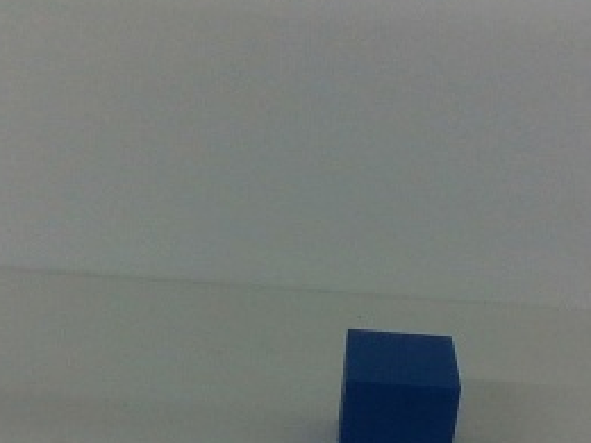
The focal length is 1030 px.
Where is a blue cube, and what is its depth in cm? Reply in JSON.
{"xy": [398, 405], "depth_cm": 44.1}
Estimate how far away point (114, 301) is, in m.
0.612
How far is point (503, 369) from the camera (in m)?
0.580
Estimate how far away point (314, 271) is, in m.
0.653
